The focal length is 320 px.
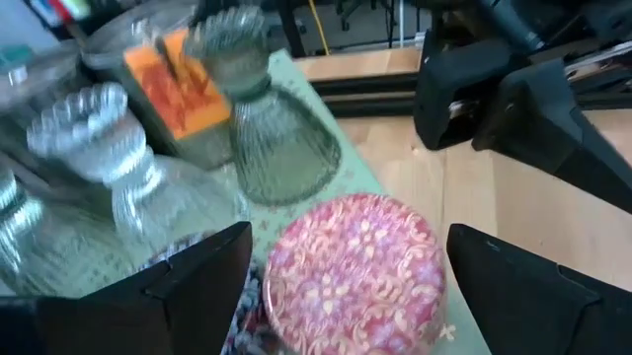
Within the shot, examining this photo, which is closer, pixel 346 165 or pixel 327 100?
pixel 346 165

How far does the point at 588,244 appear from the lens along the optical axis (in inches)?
9.94

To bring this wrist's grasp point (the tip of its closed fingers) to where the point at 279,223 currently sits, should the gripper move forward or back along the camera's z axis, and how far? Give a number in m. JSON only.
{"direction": "forward", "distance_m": 0.067}

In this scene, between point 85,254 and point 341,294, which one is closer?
point 341,294

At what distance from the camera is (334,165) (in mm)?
194

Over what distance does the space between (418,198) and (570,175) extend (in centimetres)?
17.1

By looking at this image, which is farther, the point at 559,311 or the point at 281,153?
the point at 281,153

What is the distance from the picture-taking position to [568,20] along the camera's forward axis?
16.8 cm

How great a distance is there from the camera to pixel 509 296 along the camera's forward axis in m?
0.077

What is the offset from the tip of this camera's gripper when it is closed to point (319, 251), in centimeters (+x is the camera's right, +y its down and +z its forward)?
(-1.0, 0.6, 0.2)

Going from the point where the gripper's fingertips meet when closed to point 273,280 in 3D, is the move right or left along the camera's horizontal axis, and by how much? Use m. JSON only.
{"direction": "left", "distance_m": 0.026}

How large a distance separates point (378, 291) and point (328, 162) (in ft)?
0.349

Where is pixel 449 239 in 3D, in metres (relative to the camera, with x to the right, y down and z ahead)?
(0.044, 0.019, 0.107)

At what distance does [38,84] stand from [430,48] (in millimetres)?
447

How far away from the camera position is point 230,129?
0.610ft

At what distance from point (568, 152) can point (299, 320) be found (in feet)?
0.489

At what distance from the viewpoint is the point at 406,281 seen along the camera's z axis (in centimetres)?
9.7

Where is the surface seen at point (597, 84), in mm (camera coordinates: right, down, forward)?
(290, -101, 328)

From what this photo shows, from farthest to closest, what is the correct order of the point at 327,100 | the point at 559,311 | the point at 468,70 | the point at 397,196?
the point at 327,100 → the point at 397,196 → the point at 468,70 → the point at 559,311

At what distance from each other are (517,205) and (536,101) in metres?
0.176

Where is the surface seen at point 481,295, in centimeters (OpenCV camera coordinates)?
(4.5, 3.1, 8.7)

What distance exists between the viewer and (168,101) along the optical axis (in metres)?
0.175

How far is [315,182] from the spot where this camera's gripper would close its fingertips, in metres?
0.083

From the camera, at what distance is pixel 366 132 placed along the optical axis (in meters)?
0.417

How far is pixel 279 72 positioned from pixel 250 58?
150 mm

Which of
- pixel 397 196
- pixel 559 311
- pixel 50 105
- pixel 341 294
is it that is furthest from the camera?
pixel 397 196

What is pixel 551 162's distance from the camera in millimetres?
164
